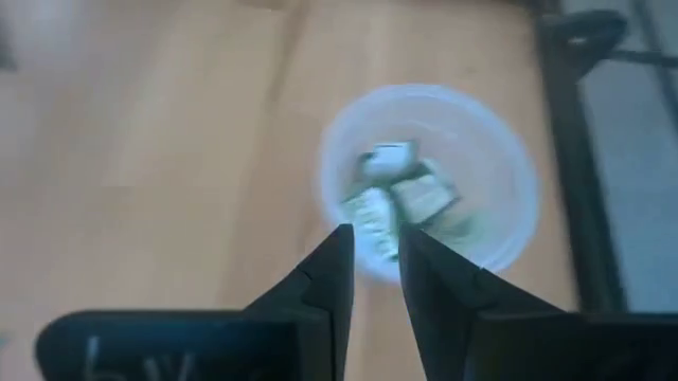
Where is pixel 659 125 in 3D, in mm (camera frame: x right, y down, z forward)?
(1252, -249, 1325)

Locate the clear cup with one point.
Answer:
(498, 159)

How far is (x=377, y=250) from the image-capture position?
0.515 feet

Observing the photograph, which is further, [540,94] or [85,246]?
[540,94]

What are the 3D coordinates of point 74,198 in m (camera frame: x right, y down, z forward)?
(-0.178, 0.006, 0.229)

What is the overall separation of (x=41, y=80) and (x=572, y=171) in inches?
16.29

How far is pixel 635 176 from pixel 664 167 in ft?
0.481

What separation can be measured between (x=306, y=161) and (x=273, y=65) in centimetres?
9.4

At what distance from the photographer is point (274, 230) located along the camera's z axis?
0.234 meters

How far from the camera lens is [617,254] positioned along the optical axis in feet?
0.762

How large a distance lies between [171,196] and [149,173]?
24 mm

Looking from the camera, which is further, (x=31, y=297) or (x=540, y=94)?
(x=540, y=94)

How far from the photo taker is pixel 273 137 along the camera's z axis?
260mm

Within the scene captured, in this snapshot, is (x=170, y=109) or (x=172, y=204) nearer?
(x=172, y=204)

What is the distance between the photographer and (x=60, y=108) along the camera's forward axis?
25.3cm

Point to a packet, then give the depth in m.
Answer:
(373, 220), 0.171 m

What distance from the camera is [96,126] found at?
25.0 cm

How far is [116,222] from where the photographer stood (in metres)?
0.225

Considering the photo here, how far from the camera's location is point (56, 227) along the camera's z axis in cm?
22.0
